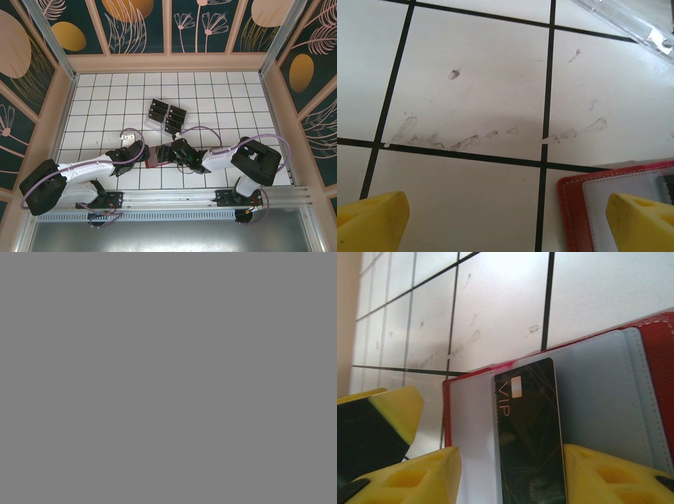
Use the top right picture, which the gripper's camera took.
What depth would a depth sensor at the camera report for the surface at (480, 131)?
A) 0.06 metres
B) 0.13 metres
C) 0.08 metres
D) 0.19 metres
B)
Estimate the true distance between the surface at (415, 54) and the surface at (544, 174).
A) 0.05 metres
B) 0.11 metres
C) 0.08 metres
B)
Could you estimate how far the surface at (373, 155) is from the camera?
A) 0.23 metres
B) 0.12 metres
B)
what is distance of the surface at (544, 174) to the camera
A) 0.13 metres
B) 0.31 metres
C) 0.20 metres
A)
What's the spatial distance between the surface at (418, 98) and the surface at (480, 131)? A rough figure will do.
0.04 metres
